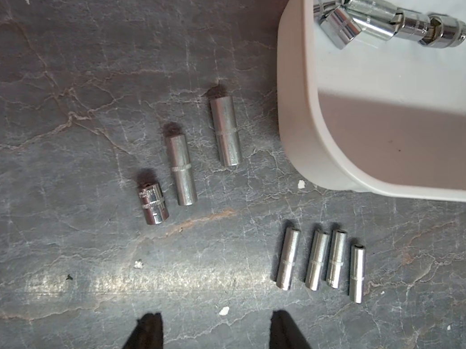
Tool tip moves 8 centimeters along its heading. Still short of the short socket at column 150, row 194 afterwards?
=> yes
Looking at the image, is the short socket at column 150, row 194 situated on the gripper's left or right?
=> left
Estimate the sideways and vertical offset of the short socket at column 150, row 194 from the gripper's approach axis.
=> 4.4 centimeters to the left, 2.8 centimeters down
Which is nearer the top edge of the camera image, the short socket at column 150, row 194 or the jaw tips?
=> the short socket at column 150, row 194
